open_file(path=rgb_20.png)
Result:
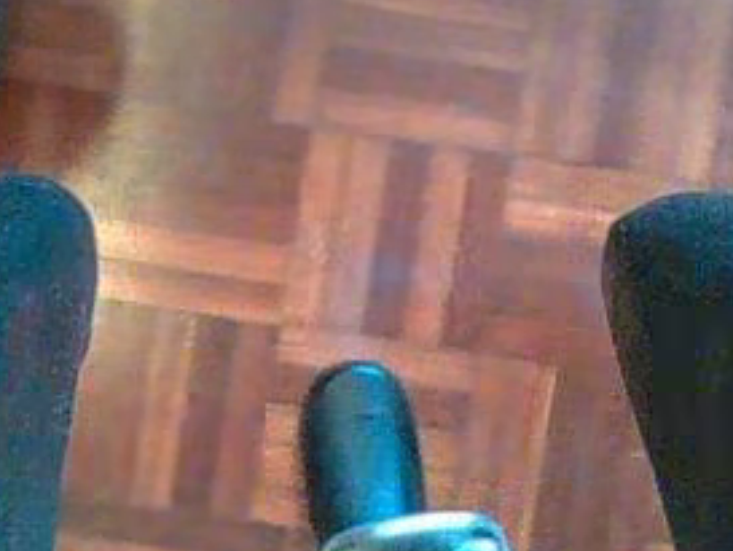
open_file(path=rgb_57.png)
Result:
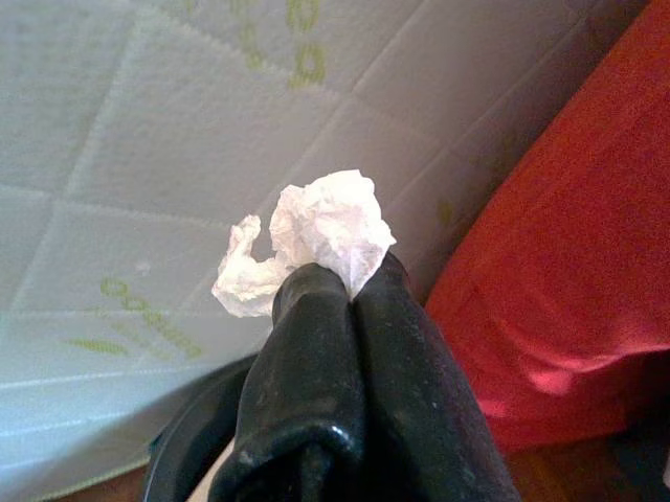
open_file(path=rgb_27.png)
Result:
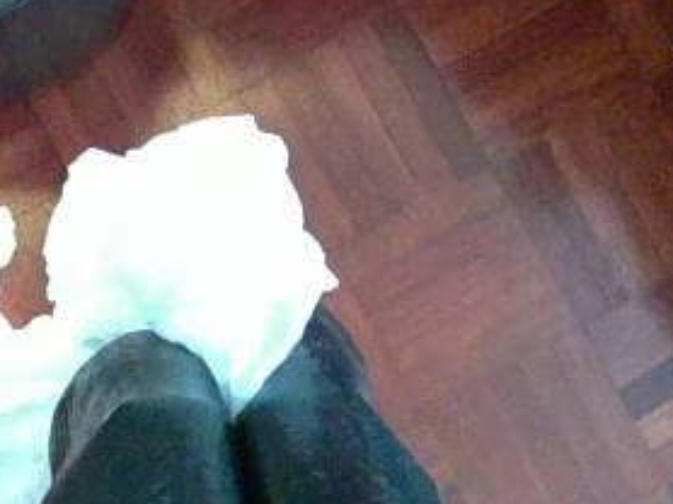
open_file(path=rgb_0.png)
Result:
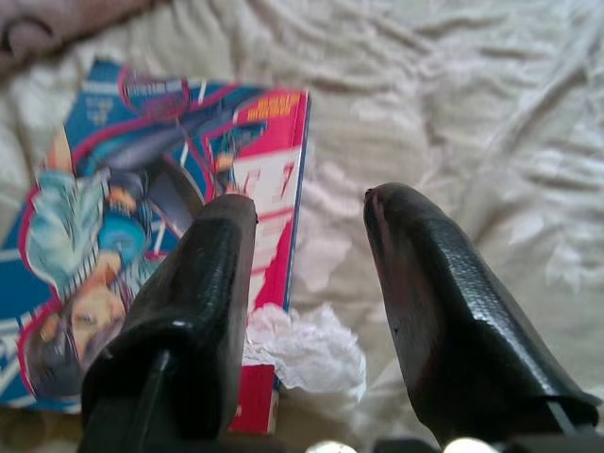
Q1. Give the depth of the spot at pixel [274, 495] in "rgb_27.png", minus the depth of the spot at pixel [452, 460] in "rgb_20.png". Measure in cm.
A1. -62.5 cm

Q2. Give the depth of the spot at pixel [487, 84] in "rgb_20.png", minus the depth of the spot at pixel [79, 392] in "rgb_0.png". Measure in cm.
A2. 50.5 cm

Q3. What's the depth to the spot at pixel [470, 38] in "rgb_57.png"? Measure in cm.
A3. roughly 21.1 cm

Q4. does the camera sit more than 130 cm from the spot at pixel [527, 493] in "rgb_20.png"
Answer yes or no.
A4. no

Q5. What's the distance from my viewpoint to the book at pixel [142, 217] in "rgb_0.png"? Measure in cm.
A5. roughly 20.9 cm

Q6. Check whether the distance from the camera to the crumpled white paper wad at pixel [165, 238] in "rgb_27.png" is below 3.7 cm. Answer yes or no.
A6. no

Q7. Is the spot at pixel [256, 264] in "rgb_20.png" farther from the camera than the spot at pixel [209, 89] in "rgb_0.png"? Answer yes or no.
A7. yes

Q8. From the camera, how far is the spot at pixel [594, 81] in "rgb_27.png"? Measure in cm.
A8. roughly 69.6 cm

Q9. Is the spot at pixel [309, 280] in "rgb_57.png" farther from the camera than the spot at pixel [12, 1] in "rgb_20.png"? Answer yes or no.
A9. no

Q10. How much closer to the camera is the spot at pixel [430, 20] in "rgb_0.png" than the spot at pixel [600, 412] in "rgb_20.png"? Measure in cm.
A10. 36.2 cm

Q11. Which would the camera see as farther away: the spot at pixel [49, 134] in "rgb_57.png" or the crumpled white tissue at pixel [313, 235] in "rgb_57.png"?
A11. the spot at pixel [49, 134] in "rgb_57.png"

